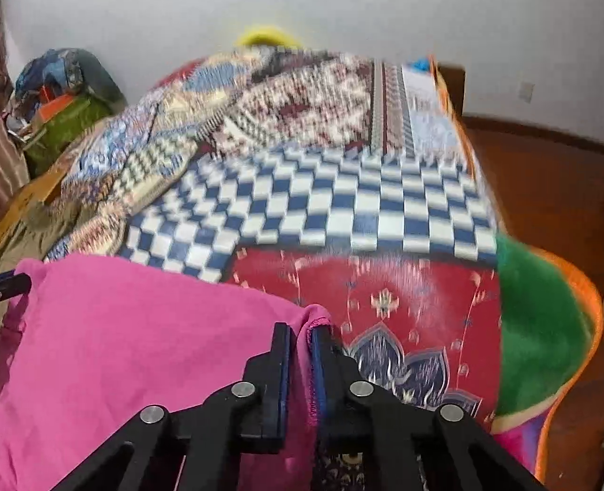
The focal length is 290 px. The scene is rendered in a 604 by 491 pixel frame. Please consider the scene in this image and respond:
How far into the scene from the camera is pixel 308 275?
0.166 m

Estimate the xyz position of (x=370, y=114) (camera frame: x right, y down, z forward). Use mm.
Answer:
(70, -136, 276)

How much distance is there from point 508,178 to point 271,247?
1189 millimetres

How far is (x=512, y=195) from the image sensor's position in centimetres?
89.5

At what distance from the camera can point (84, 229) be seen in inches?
8.72

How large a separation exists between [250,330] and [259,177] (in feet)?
0.446

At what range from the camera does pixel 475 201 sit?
0.183m

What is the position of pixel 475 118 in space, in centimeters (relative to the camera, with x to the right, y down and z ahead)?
(88.1, -65.6, 119.2)

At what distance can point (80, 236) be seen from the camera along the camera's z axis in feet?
0.713

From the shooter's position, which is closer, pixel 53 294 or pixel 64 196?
pixel 53 294

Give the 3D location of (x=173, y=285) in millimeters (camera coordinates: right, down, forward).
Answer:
(-77, 23, 163)

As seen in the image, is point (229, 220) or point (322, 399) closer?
point (322, 399)

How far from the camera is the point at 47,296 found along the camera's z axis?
16.9 centimetres

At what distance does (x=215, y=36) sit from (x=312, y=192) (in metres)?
1.359

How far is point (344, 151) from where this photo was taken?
0.238 metres

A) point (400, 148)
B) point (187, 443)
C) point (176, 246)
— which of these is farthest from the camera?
point (400, 148)

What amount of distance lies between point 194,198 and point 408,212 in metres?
0.165

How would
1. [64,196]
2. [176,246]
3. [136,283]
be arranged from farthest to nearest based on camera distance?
[64,196]
[176,246]
[136,283]

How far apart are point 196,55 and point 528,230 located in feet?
5.308

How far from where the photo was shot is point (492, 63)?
961 mm

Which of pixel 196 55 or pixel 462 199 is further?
pixel 196 55

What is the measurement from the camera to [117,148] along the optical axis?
0.460m

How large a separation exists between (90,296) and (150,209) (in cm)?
8.9
